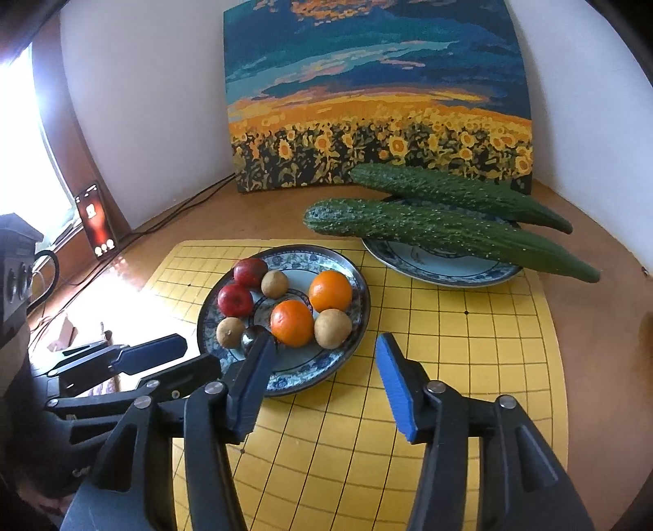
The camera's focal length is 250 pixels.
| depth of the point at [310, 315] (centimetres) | 17.3 |
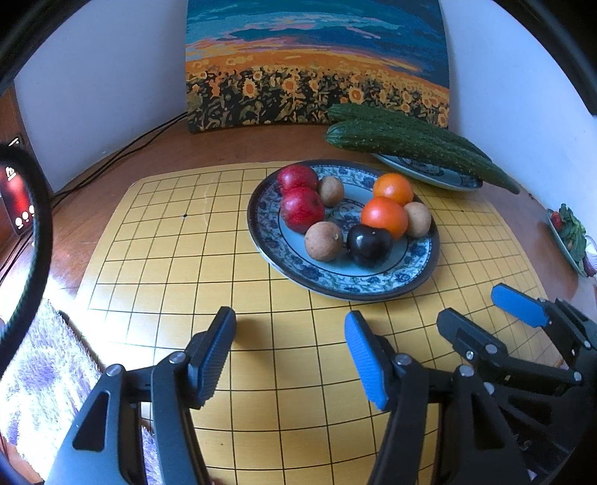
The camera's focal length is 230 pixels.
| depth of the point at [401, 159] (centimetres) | 24.7 |
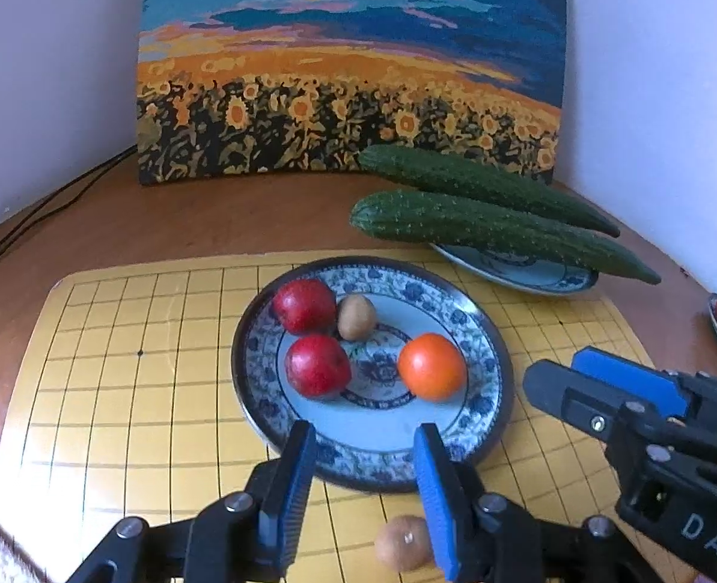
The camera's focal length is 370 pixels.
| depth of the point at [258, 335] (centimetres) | 18.9 |
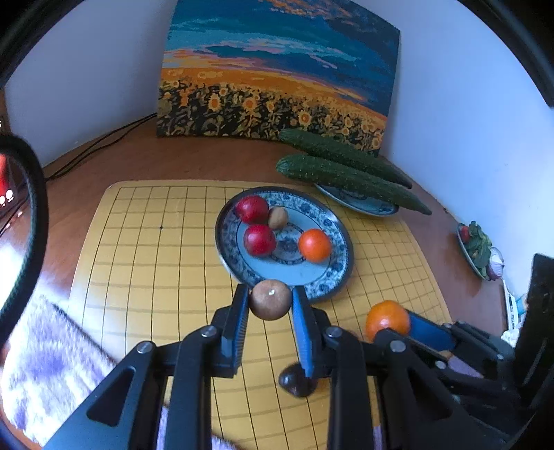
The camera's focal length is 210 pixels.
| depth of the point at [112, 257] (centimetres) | 16.7 |
